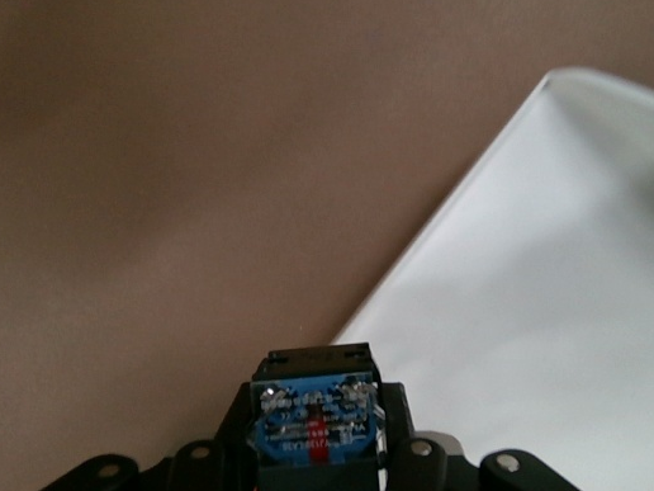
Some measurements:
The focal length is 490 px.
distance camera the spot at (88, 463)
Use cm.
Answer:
11.3 cm
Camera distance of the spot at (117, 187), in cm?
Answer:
30.2 cm
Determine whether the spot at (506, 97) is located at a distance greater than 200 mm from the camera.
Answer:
yes
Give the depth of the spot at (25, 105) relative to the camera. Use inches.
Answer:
11.8 in
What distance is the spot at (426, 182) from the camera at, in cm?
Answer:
29.1 cm
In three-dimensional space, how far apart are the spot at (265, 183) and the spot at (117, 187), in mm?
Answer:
90 mm
